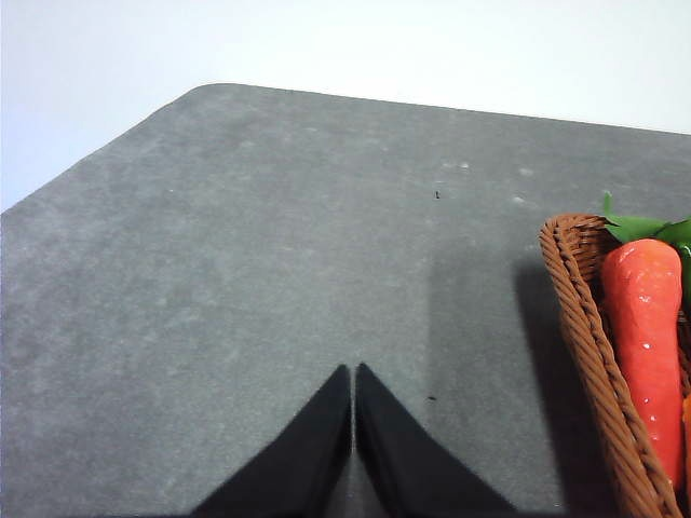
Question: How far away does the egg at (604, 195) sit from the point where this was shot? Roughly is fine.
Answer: The camera can't see the egg from here.

Question: Find the distance between the red vegetable at (646, 324) and the camera. Roughly is fine.
Answer: 257 mm

Question: Locate a brown wicker basket with one point.
Answer: (588, 335)

